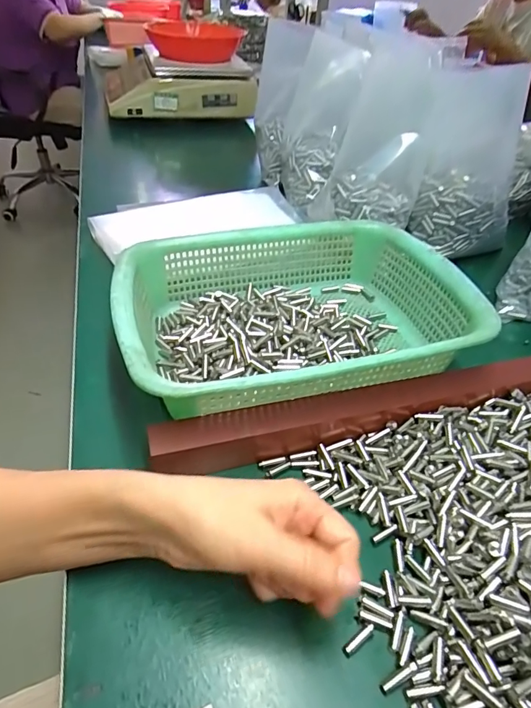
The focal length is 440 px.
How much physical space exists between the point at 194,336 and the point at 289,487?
19.6 centimetres

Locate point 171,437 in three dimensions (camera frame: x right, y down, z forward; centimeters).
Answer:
(-6.3, 5.7, 29.7)

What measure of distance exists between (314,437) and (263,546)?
0.459 feet

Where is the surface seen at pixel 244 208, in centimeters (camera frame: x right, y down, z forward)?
(-3.0, -21.4, 64.4)

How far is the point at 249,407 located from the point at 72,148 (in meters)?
2.307

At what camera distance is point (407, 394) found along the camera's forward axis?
349 millimetres

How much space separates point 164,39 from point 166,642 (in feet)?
3.508

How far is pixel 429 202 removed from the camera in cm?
54.9

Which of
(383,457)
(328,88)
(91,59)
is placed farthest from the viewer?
(91,59)

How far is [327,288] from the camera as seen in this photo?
49.7cm

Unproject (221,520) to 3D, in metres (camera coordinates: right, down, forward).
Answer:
(-0.022, 0.083, 0.218)

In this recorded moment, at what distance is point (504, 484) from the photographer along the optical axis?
313 millimetres

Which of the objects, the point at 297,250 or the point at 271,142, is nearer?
the point at 297,250

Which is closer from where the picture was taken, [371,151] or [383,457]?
[383,457]

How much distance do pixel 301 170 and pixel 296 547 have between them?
56.1cm

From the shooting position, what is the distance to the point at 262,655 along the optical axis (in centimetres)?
24.0

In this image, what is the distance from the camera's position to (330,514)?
237 millimetres

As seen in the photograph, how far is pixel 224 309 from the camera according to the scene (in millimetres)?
433

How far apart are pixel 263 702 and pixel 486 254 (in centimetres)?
59.1

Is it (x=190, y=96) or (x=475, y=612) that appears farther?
(x=190, y=96)

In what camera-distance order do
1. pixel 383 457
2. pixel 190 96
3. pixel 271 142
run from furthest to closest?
pixel 190 96 → pixel 271 142 → pixel 383 457

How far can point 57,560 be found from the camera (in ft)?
0.823

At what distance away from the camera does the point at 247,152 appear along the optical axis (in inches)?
40.14
